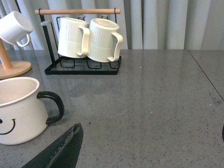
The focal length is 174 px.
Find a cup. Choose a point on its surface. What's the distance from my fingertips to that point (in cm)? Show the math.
Where the fingertips would meet: pixel (147, 127), depth ≈ 10.0 cm
Cup: pixel (18, 109), depth ≈ 26.2 cm
Ahead = object depth − fingertip depth = 26.2 − 10.0 = 16.2 cm
Right of the fingertips ≈ -18.4 cm
Down from the fingertips ≈ 1.0 cm
Total distance = √(ahead² + right² + down²) = √(16.2² + (-18.4)² + 1.0²) = 24.5 cm
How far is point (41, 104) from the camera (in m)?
0.301
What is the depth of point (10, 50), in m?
0.772
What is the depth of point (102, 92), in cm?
43.9
